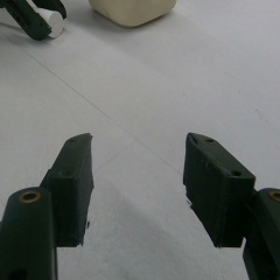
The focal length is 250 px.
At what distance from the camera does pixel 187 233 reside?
0.465ft

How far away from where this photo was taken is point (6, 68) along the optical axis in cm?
22.0

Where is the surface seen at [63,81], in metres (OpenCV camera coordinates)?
(-0.066, -0.051, 0.213)

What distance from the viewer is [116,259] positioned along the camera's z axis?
13.0 centimetres

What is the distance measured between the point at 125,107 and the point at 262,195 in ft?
0.459

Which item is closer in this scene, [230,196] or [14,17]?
[230,196]

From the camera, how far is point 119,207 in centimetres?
14.8

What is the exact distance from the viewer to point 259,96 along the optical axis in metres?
0.215

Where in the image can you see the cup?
(132,11)

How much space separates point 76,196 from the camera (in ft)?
0.243

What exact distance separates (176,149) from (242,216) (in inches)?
4.00

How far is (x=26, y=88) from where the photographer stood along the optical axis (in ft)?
0.674

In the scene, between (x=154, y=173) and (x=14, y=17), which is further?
(x=14, y=17)

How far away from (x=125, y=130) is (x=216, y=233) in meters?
0.116

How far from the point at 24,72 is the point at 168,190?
163 millimetres

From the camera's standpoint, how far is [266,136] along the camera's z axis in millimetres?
189

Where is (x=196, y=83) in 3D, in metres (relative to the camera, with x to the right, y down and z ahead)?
(0.047, -0.048, 0.220)
